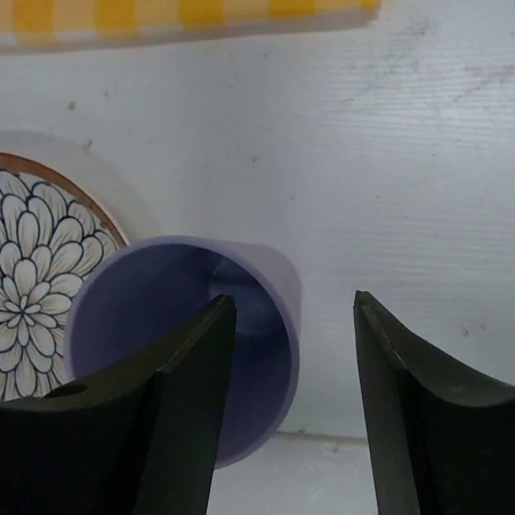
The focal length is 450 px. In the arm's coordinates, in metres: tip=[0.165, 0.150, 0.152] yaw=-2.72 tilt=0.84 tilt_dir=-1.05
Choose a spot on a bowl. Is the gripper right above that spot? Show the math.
Bowl: at (0, 274)
Spot straight below the gripper: (325, 267)
Gap right in the picture ~ -0.213 m
Gap up in the picture ~ -0.004 m
Picture right, in the arm's axes = (cos(yaw), sin(yaw)) = (cos(-2.72), sin(-2.72)) = (-0.912, -0.409)
Picture up, in the arm's axes = (-sin(yaw), cos(yaw)) = (0.409, -0.912)
Move = gap right * picture right + gap up * picture up = -0.213 * (-0.912, -0.409) + (-0.004) * (0.409, -0.912) = (0.193, 0.091) m
Target = tip + move = (0.165, 0.150) + (0.193, 0.091) = (0.358, 0.241) m
Distance to move = sqrt(0.193**2 + 0.091**2) = 0.213 m
Lined up (within 0.02 m)? 0.213 >= 0.02, so no
